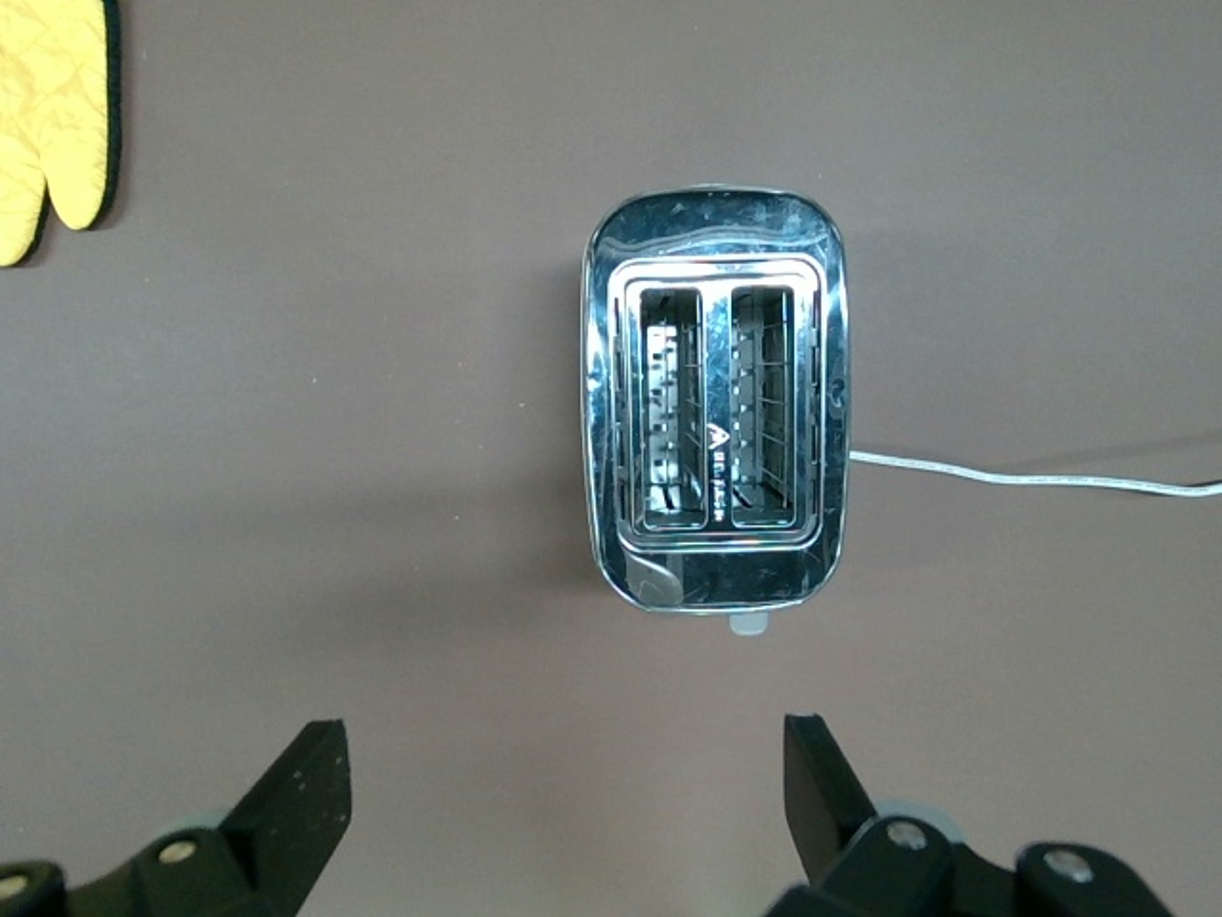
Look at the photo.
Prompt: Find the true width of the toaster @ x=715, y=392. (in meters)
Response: Approximately 0.155 m

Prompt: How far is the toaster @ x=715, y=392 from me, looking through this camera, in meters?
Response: Approximately 0.435 m

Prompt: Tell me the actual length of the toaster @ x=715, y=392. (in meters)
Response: Approximately 0.248 m

